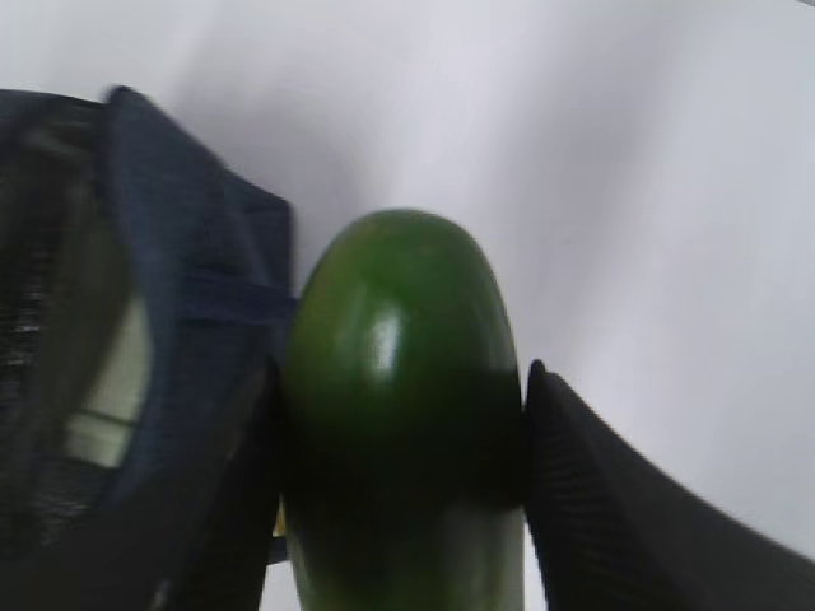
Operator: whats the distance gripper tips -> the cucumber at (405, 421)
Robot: Around 2cm
